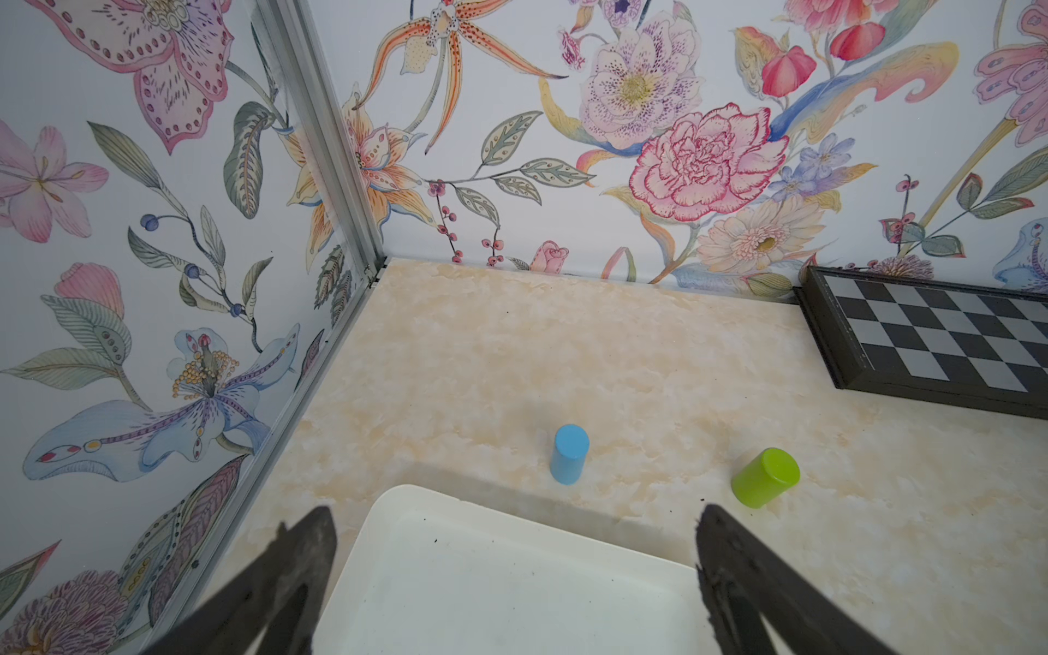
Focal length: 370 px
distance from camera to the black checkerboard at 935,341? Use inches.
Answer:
16.2 in
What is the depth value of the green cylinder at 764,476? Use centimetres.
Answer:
30.1 cm
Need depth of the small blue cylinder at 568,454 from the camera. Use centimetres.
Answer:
30.7 cm
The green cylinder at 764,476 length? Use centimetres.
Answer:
6.0 cm
